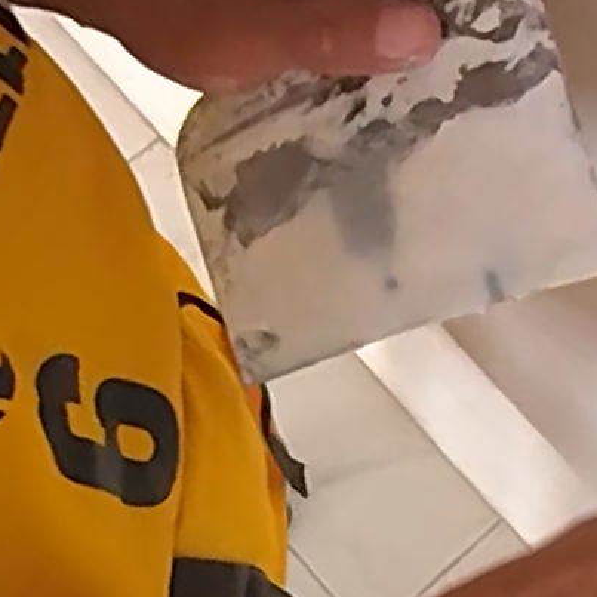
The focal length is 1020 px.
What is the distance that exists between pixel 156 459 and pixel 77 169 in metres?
0.119

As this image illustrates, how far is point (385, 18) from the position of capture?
277mm

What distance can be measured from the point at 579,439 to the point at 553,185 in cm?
27.2

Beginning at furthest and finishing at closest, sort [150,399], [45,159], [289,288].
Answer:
[150,399], [45,159], [289,288]

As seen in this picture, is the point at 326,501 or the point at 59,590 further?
the point at 326,501

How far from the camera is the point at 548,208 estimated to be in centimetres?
26.6

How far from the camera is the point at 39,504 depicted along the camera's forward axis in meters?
0.343

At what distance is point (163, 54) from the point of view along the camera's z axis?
12.74 inches

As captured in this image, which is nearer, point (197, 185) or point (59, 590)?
point (197, 185)

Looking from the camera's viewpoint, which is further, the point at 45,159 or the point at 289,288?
the point at 45,159

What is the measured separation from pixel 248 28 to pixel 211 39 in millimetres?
14

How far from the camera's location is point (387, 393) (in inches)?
53.26

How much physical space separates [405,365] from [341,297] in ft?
2.945

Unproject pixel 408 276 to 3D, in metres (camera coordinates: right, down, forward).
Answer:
(0.032, -0.007, 0.298)

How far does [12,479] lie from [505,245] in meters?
0.178

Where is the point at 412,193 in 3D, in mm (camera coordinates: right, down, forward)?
(33, -30, 291)

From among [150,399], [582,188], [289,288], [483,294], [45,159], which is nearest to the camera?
[582,188]

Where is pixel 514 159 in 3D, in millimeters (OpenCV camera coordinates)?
(57, -37, 269)

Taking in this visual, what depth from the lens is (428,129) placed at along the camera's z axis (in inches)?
11.24

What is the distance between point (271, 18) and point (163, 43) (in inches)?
1.79

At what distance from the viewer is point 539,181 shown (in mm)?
265

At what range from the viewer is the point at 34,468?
0.336m

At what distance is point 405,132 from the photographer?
0.290m
